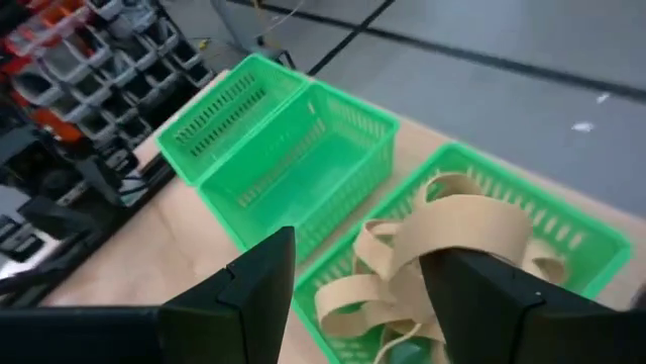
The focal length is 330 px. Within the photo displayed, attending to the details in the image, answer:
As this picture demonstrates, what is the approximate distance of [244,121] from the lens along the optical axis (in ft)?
1.309

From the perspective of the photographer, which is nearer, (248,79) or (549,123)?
(248,79)

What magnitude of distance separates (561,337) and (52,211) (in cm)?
48.0

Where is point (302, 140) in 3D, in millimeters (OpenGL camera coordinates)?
(-24, 44, -335)

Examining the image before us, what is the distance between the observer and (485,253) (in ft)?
0.268

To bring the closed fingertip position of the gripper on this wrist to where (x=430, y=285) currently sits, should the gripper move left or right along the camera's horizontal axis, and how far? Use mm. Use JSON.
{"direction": "right", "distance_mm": 20}

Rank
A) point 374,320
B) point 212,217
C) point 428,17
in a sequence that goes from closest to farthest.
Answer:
1. point 374,320
2. point 212,217
3. point 428,17

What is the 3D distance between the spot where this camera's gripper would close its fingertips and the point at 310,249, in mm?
166

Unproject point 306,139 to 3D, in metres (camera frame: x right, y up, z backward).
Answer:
(-0.020, 0.045, -0.336)

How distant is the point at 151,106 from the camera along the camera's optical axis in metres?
2.085

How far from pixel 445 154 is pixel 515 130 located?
1316 millimetres

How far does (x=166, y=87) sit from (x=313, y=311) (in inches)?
88.66

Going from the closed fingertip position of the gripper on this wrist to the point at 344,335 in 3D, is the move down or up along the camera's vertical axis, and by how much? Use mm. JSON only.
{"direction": "down", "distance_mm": 68}

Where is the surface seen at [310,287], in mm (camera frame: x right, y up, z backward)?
(-10, -68, -212)

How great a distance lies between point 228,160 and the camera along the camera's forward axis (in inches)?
11.59

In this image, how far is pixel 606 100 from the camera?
1253mm

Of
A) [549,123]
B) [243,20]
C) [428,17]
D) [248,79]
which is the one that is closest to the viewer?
[248,79]

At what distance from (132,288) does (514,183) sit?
0.570 m

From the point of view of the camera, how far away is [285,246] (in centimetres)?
8.8

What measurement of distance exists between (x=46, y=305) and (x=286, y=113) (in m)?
0.605

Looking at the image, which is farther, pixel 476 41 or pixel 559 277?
pixel 476 41

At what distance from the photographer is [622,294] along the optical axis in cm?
22.2

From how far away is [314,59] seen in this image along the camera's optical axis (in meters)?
2.106

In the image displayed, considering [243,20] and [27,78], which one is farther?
[243,20]

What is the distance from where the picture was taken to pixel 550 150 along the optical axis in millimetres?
1233

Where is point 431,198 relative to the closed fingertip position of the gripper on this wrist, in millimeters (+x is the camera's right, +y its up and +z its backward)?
(63, 8, -119)

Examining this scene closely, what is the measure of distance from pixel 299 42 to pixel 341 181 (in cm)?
227.6
